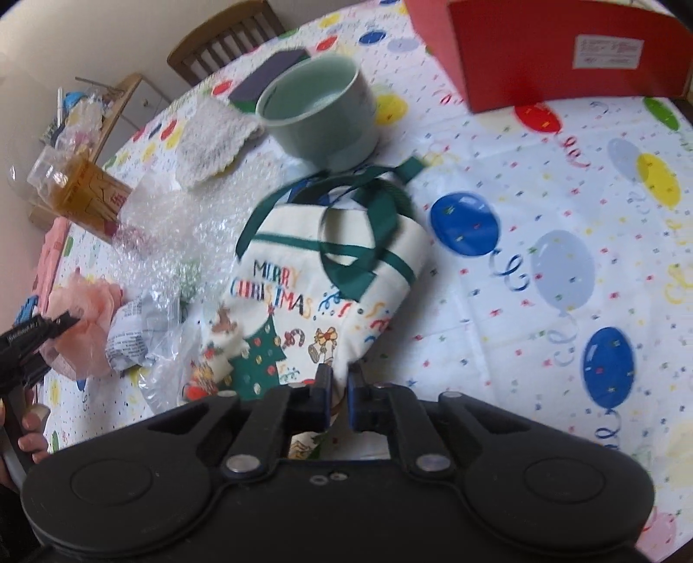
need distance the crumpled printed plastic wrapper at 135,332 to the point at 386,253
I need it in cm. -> 22.3 cm
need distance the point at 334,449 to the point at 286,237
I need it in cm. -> 12.7 cm
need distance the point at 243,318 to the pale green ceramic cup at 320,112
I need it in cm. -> 13.8 cm
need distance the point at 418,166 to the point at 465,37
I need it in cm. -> 10.9 cm
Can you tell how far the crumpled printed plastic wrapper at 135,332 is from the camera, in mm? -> 236 mm
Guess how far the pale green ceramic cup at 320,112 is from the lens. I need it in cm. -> 18.5 cm
